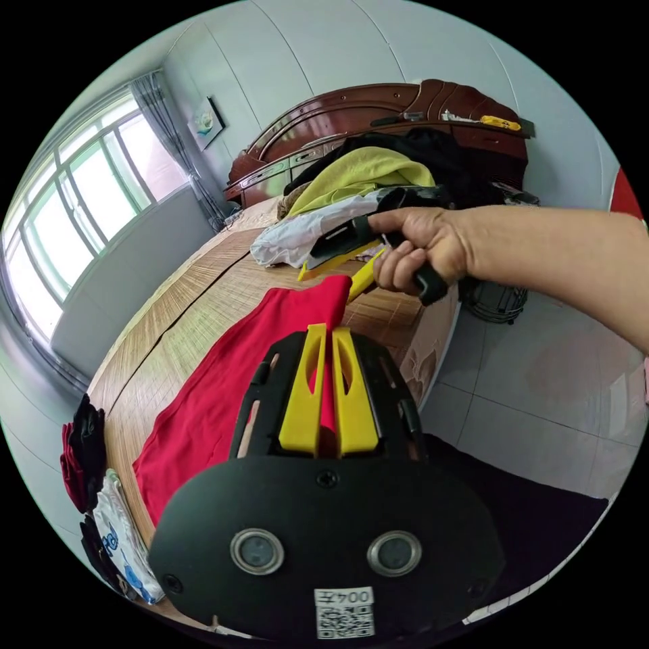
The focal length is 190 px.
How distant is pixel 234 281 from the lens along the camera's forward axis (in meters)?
0.628

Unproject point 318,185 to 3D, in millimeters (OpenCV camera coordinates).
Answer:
(-24, -413, 454)

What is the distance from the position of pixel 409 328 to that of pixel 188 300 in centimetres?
83.0

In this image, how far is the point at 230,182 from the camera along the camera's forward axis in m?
1.540

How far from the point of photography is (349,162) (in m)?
0.392

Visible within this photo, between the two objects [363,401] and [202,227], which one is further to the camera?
[202,227]

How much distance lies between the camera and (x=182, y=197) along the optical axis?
1.519 metres

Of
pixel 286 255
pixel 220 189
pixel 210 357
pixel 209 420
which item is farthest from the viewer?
pixel 220 189

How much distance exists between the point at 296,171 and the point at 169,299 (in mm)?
1132

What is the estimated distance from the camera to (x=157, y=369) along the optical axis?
1.541ft

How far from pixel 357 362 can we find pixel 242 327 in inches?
14.71

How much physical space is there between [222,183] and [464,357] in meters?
2.808

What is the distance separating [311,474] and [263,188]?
5.817 feet

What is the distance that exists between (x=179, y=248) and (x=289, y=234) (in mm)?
2163

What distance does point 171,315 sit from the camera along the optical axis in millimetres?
673

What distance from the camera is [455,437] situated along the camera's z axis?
56.8 centimetres

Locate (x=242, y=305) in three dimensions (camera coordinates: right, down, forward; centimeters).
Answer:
(-23.6, -6.8, 50.3)

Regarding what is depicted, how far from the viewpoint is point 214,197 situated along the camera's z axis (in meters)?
1.740

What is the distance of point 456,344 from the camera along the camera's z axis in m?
0.796

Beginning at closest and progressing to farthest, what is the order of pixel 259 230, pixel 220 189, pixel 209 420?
pixel 209 420, pixel 259 230, pixel 220 189

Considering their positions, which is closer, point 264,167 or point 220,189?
point 264,167

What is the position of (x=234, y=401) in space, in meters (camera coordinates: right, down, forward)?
(-0.163, 0.126, 0.301)

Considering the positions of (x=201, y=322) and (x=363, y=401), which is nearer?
(x=363, y=401)
